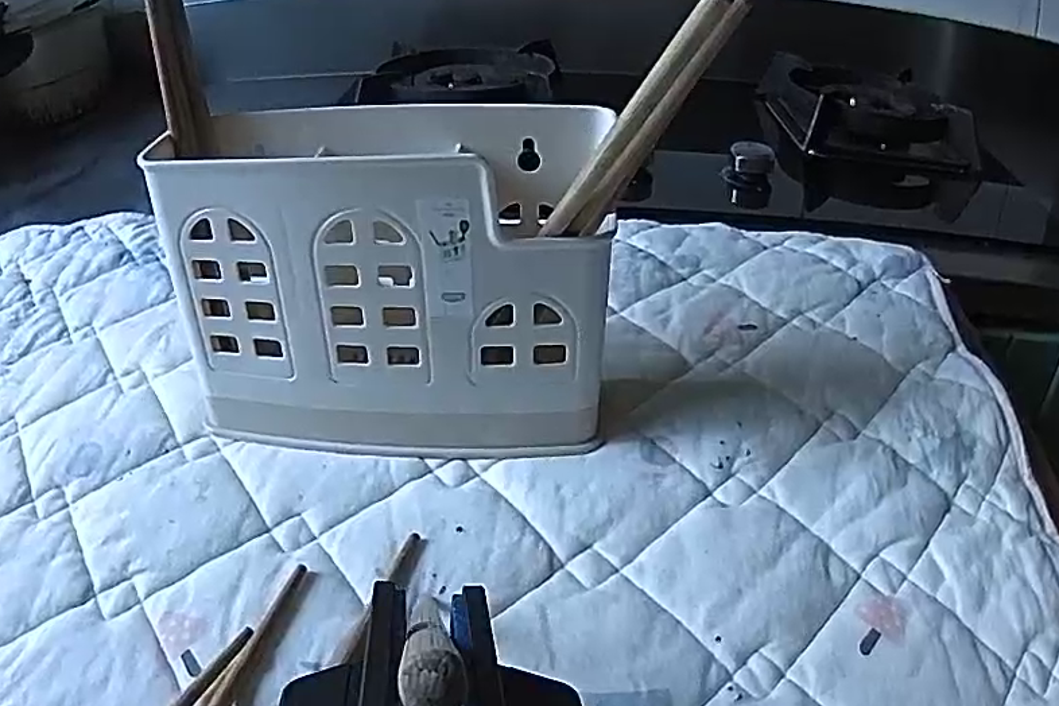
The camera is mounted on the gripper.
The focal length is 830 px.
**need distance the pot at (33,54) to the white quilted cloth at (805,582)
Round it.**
about 40 in

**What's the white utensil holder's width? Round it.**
about 7 in

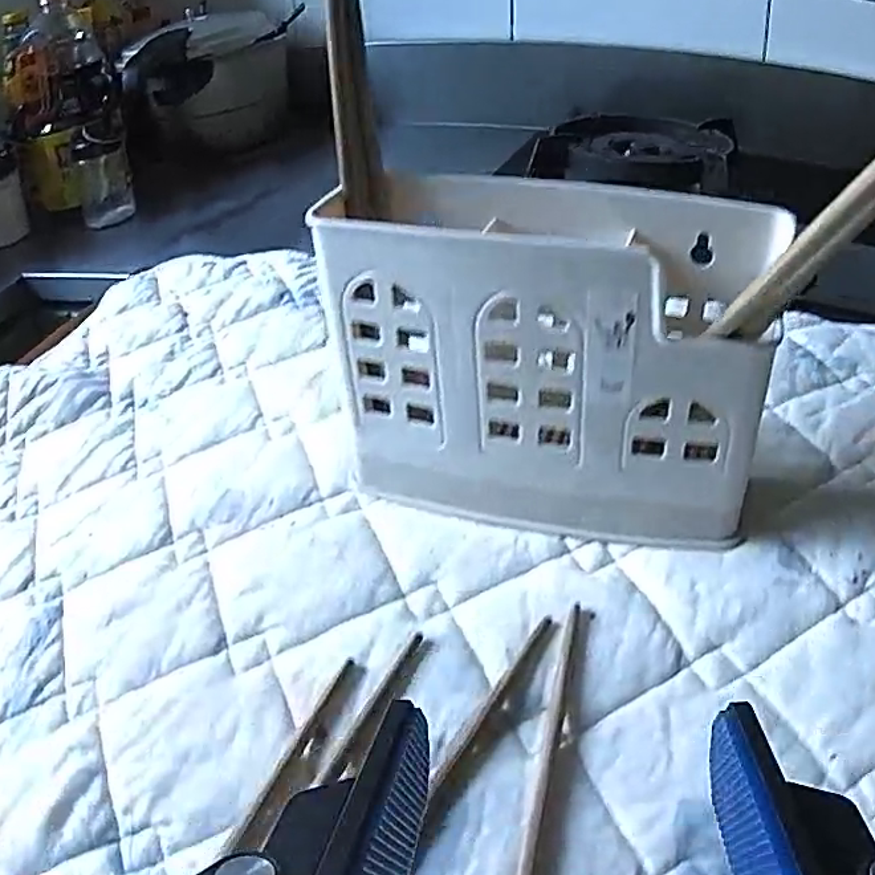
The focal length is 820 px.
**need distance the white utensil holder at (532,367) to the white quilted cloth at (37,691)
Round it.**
about 10 in

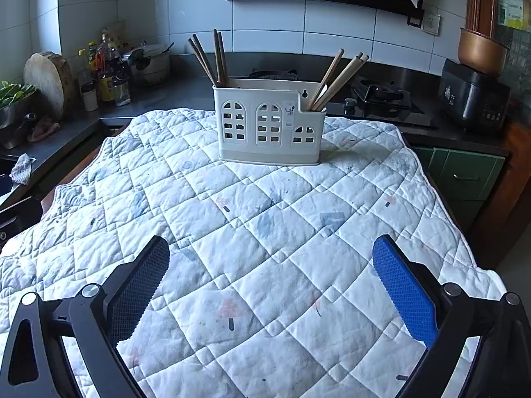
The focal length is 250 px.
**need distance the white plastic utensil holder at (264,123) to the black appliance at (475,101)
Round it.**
about 32 in

